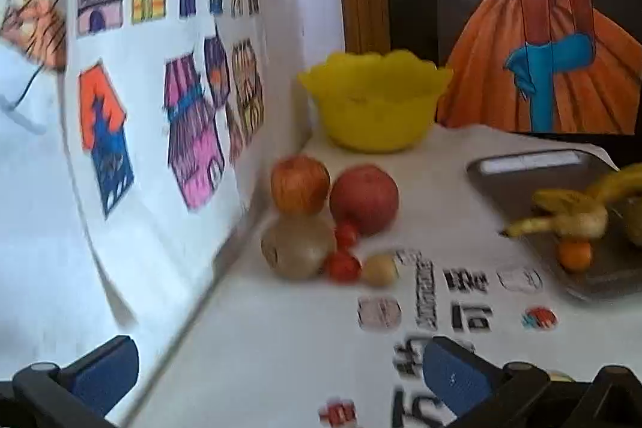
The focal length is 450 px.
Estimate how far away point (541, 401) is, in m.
0.078
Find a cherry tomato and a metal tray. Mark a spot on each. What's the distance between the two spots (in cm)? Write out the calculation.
Cherry tomato: at (343, 266), depth ≈ 35.5 cm
Metal tray: at (623, 269), depth ≈ 32.7 cm
Difference in the image plane ≈ 27.3 cm
Depth difference = 35.5 - 32.7 = 2.8 cm
Distance = √(difference in the image plane² + depth difference²) = √(27.3² + 2.8²) = 27.4 cm
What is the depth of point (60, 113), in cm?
19.0
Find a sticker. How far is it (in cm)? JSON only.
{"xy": [102, 114], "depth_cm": 22.2}
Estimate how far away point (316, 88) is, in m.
0.635
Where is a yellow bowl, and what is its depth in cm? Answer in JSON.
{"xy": [373, 117], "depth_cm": 55.7}
